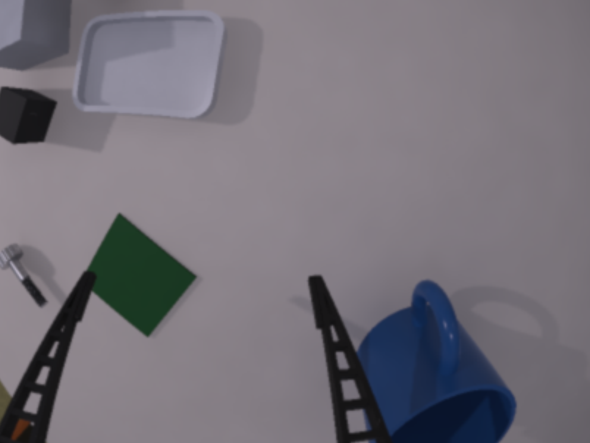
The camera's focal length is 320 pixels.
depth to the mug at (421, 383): 13.3 cm
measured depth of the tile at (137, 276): 19.2 cm
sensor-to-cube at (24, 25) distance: 11.0 cm
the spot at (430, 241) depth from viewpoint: 18.9 cm
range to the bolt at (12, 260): 17.6 cm
